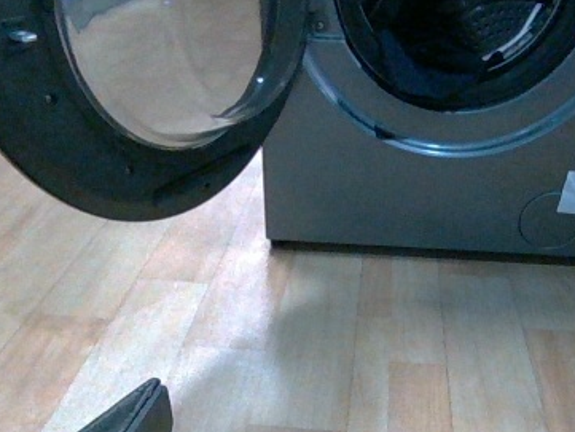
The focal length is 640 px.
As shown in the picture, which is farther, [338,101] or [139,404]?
[338,101]

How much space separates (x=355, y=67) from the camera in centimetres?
97.4

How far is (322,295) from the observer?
3.458 ft

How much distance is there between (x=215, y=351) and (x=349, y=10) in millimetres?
529

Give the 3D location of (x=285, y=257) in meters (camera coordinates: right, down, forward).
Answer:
(-0.001, 0.076, 1.157)

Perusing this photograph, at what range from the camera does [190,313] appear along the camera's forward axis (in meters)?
1.015

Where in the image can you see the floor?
(413, 421)

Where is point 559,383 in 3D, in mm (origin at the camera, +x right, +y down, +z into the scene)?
(389, 237, 853)

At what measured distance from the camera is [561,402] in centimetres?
81.8

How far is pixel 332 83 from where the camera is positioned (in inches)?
38.83

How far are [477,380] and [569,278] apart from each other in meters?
0.348

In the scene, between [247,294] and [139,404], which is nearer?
[139,404]

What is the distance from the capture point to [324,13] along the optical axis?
3.102 feet

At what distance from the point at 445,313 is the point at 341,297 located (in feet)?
0.567

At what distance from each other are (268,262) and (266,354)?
0.830 ft

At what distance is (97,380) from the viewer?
0.884m

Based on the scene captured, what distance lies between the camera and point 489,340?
3.080 feet

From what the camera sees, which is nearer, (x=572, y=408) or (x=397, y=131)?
(x=572, y=408)
